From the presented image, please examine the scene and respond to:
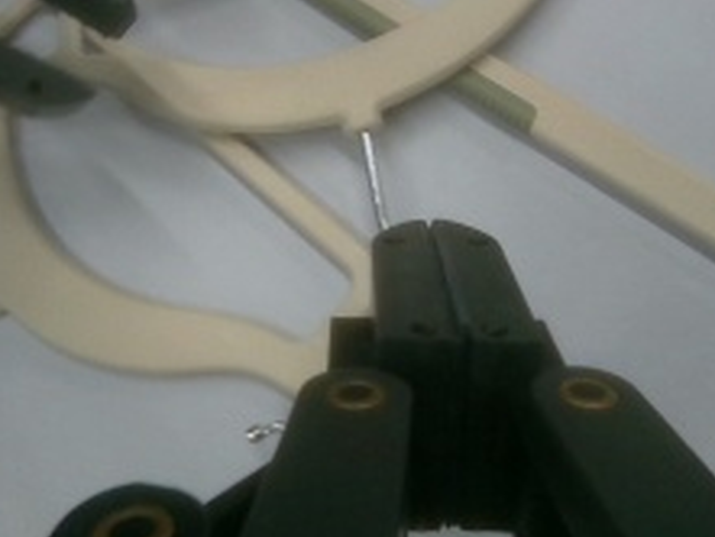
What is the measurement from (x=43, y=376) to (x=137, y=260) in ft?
0.115

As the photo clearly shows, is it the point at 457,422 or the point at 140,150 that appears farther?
the point at 140,150

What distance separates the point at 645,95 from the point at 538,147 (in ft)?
0.088

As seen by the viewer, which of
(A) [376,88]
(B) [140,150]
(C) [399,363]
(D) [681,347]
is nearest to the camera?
(C) [399,363]

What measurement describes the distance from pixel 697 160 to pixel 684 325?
0.037m

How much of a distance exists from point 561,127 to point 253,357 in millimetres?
85

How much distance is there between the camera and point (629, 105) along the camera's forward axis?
0.517 feet

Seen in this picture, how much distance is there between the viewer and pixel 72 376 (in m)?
0.169

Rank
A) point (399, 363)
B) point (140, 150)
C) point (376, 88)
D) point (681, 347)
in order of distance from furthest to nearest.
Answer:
point (140, 150) > point (376, 88) > point (681, 347) > point (399, 363)

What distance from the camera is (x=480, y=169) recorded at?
6.34 inches

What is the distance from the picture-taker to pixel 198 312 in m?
0.164

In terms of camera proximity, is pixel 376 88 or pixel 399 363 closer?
pixel 399 363

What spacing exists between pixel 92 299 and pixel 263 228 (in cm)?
4.5

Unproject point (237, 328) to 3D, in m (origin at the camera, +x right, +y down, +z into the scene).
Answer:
(-0.027, 0.013, 0.159)

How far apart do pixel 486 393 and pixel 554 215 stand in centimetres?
8.5

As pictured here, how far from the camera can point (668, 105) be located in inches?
6.12

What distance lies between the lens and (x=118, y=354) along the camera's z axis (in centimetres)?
16.5

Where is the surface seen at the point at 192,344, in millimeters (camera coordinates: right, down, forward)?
(-37, 17, 161)

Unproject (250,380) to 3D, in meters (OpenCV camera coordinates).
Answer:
(-0.024, 0.025, 0.158)

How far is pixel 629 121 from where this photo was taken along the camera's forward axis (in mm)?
157

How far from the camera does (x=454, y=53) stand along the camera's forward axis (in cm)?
16.3

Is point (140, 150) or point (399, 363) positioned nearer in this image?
point (399, 363)

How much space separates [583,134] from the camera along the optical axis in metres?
0.154
